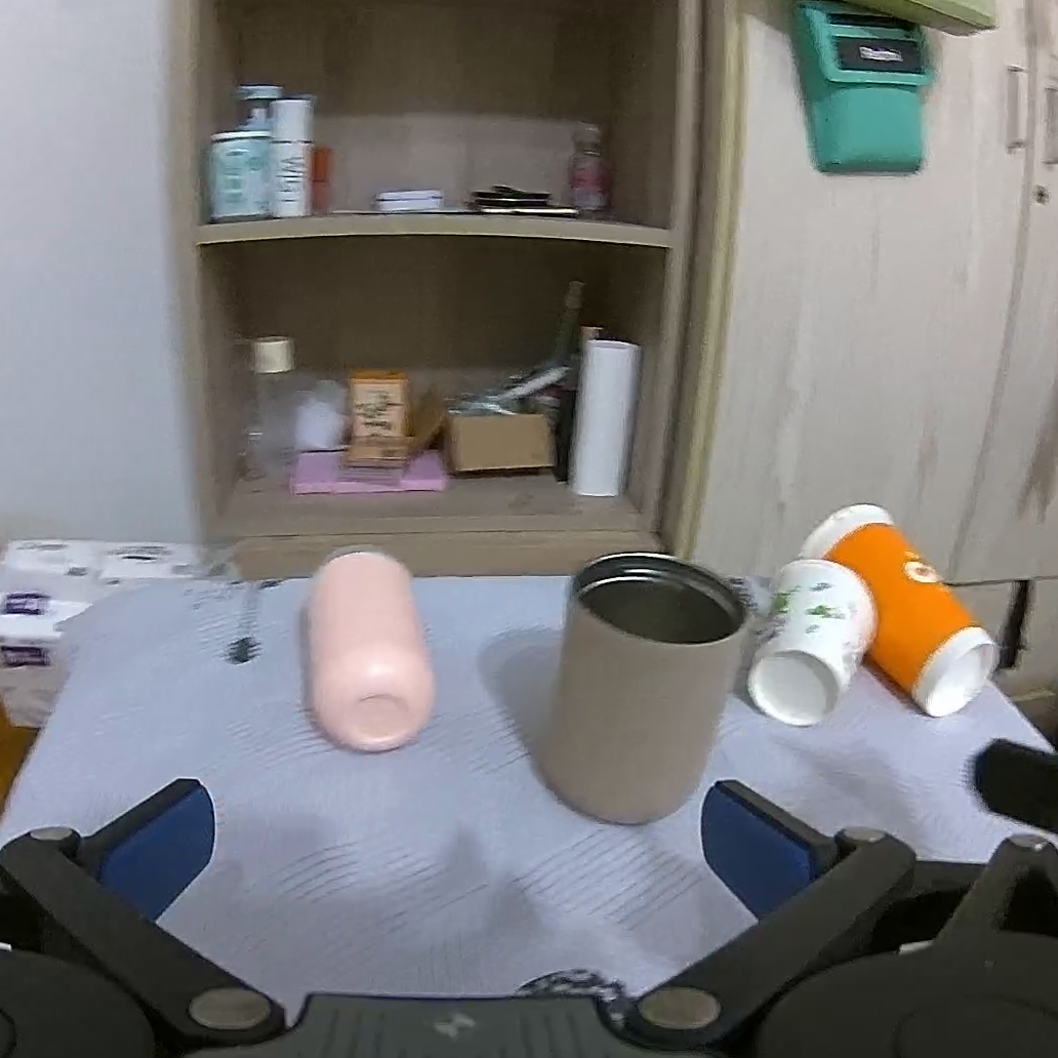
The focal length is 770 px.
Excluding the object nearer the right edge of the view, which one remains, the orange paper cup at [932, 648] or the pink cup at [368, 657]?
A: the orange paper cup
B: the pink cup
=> B: the pink cup
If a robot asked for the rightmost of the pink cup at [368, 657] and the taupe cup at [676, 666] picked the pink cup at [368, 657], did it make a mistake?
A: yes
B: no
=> A: yes
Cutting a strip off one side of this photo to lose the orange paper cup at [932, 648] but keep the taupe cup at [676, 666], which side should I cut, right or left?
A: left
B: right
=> B: right
